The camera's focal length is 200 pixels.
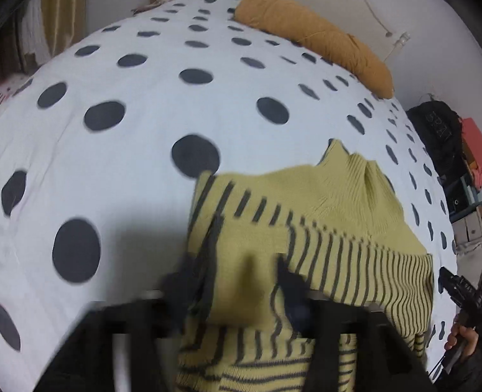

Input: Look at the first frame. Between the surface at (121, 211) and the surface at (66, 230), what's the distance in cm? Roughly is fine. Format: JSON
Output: {"result_cm": 6}
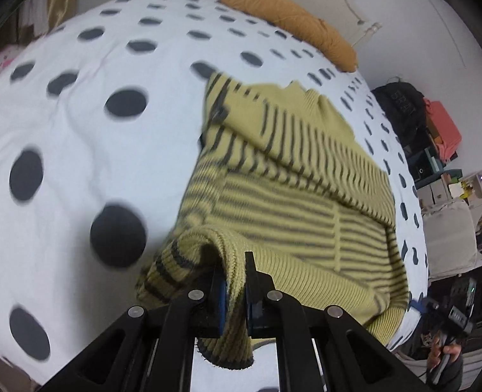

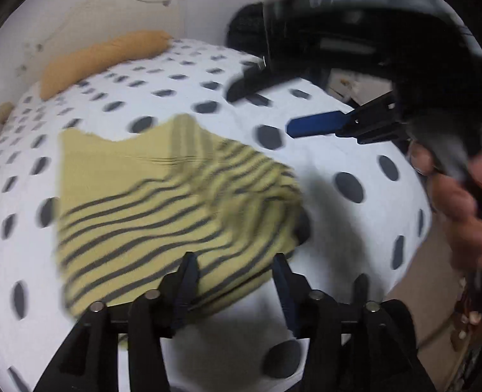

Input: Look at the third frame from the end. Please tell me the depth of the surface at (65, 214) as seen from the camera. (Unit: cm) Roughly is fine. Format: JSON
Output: {"result_cm": 13}
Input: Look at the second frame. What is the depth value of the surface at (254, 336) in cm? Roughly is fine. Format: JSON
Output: {"result_cm": 6}
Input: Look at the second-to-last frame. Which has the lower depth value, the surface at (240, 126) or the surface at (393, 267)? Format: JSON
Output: {"result": "surface at (240, 126)"}
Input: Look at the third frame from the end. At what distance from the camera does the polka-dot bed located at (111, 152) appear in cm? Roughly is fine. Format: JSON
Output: {"result_cm": 17}
